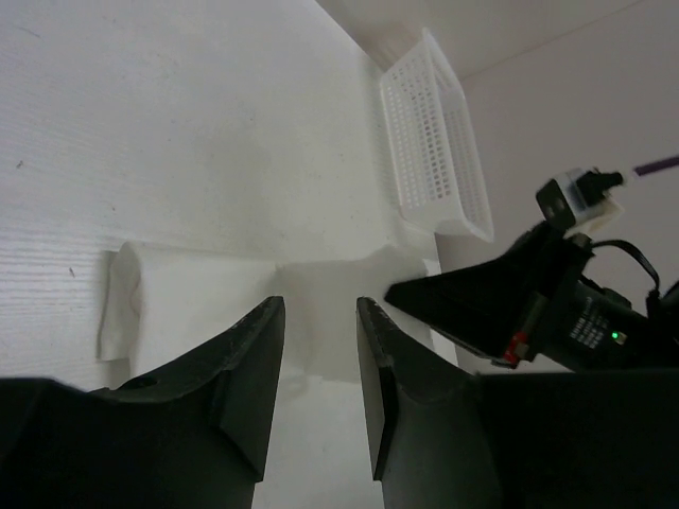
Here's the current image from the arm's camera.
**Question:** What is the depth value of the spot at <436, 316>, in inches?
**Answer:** 11.1 inches.

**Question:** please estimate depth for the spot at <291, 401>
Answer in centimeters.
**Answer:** 37.2 centimeters.

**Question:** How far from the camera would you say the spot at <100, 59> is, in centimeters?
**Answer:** 28.1 centimeters.

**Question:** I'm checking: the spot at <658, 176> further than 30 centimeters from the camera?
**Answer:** Yep.

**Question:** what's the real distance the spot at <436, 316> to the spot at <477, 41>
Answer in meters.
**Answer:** 0.682 meters.

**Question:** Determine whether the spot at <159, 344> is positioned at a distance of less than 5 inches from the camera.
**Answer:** Nope.

